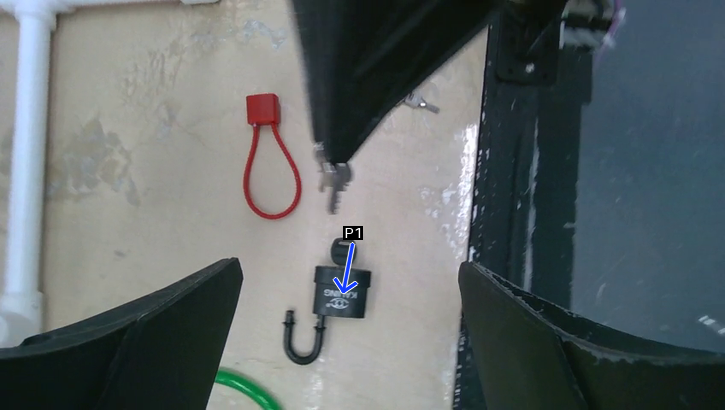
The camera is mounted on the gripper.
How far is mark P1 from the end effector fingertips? 22.1 cm
